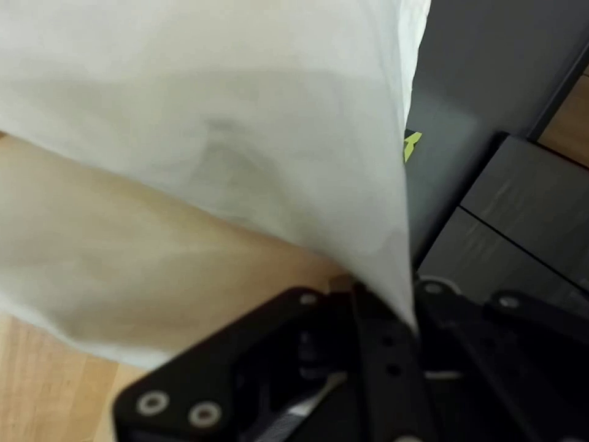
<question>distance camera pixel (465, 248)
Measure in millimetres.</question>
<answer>Around 2039 mm</answer>
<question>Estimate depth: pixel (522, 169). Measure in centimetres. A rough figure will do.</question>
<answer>Around 191 cm</answer>
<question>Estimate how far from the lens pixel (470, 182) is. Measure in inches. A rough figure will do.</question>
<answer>Around 81 in</answer>
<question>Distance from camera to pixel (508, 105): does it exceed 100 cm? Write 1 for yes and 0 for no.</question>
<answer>1</answer>
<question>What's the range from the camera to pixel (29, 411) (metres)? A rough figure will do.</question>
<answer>Around 0.33 m</answer>
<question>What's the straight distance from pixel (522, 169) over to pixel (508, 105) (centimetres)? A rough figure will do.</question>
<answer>Around 28 cm</answer>
